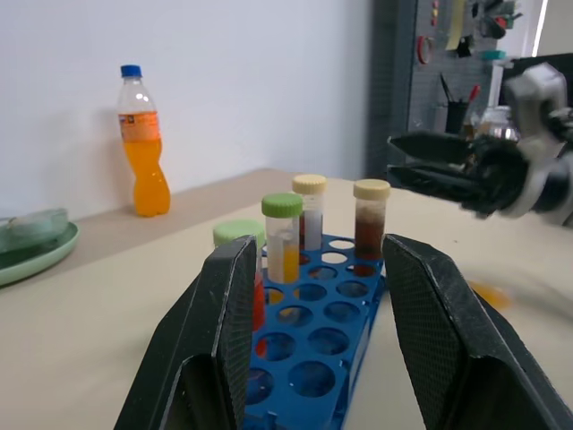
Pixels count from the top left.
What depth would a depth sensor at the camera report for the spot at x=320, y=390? 0.206 metres
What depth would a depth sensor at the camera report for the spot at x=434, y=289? 0.070 metres
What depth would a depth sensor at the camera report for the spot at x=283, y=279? 0.304 metres
